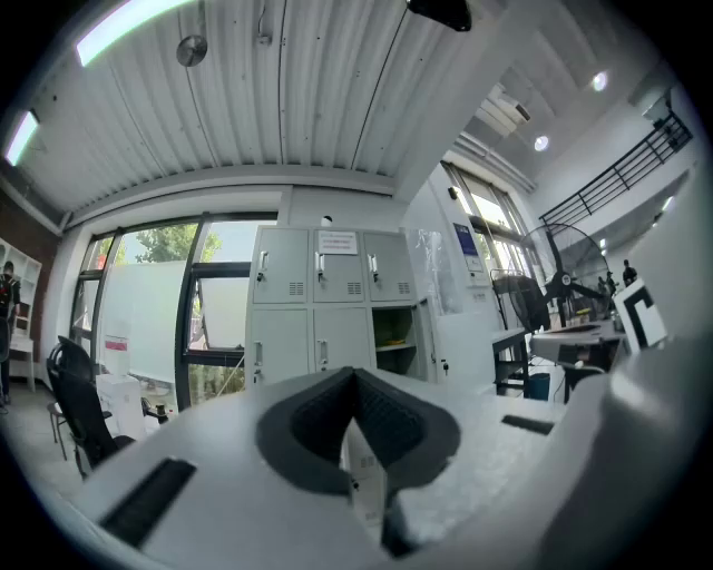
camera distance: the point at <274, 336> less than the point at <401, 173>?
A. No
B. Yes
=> B
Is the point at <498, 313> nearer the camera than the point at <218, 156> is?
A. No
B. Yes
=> A
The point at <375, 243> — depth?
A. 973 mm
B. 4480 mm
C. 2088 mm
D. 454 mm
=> A
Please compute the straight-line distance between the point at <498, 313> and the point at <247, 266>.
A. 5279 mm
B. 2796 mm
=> B
